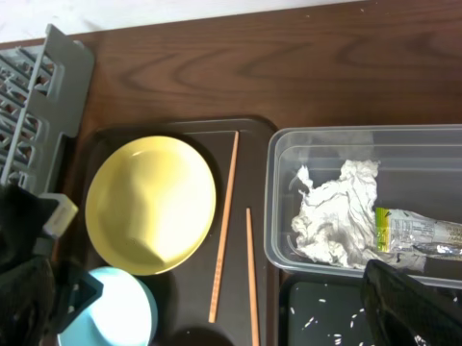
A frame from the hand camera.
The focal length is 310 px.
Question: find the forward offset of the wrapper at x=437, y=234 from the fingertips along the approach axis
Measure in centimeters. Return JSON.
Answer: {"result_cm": 18.2}

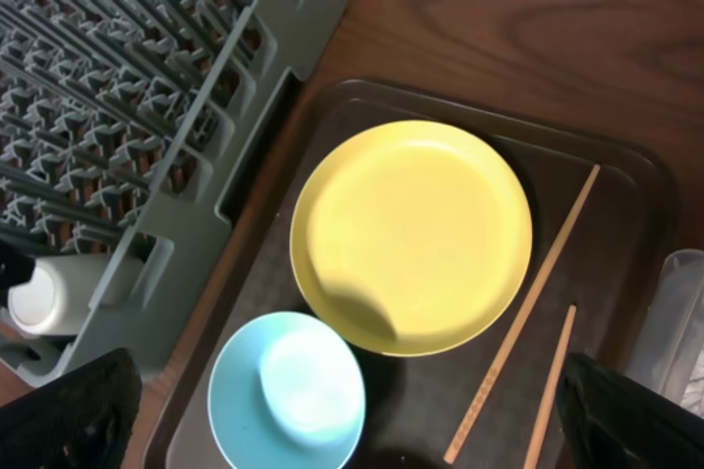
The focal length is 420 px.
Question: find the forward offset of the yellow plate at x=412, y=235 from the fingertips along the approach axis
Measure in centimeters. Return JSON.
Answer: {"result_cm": 23.7}

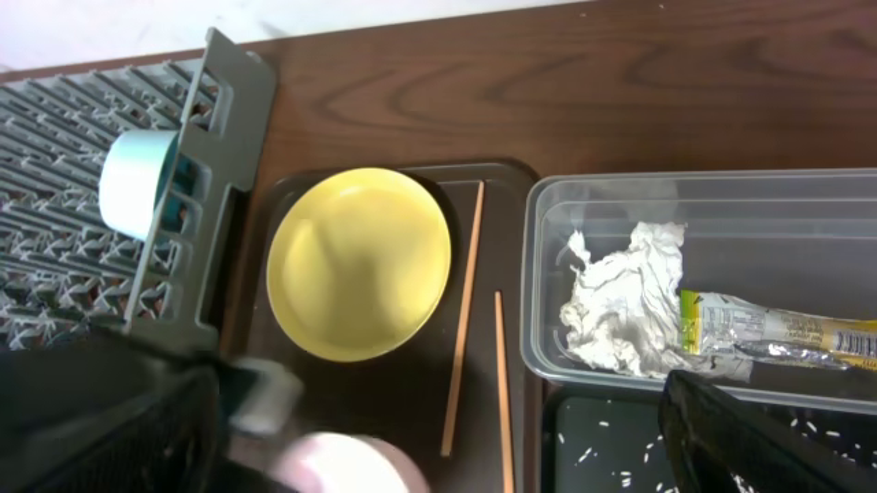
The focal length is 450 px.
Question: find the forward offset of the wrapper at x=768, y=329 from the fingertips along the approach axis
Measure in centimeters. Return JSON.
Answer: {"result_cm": 17.9}

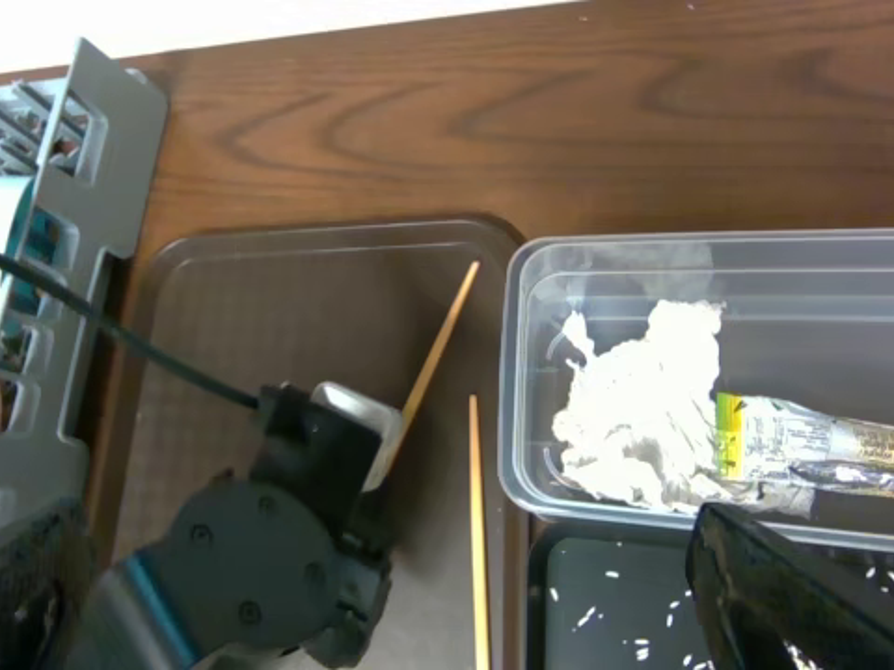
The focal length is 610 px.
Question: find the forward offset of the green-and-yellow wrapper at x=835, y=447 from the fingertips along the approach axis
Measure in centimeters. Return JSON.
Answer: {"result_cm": 17.9}

